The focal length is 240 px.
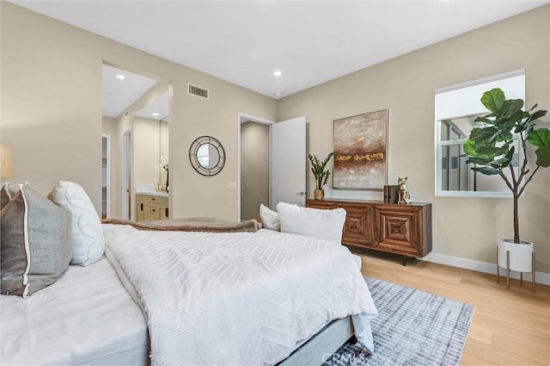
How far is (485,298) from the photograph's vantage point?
2252 millimetres

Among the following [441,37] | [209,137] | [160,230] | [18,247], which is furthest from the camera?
[209,137]

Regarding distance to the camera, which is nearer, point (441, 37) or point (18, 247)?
point (18, 247)

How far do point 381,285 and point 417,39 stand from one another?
303 cm

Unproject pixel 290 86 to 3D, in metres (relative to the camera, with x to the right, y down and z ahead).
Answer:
(0.28, -1.81, 4.56)

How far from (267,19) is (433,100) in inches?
92.8

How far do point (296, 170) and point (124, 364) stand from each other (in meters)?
4.09

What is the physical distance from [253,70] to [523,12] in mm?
3292

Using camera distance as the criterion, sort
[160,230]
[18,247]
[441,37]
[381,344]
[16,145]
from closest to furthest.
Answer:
[18,247], [381,344], [160,230], [16,145], [441,37]

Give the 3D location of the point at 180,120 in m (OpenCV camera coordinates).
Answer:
(-1.44, -0.95, 3.70)

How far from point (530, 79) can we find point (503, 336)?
261 cm

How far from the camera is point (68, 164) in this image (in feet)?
9.10

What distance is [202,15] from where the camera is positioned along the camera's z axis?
2.64 meters

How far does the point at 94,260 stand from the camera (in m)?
1.26

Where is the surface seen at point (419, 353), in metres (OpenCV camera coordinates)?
(0.91, 1.06, 1.52)

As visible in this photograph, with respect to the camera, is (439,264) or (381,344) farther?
(439,264)

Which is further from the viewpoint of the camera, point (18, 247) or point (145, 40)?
point (145, 40)

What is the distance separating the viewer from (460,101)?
3145 mm

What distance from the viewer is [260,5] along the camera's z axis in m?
2.50

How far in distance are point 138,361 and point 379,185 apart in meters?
3.58

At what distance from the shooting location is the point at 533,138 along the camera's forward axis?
2.29 m

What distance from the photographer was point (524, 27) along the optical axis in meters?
2.62

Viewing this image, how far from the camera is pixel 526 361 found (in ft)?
4.85
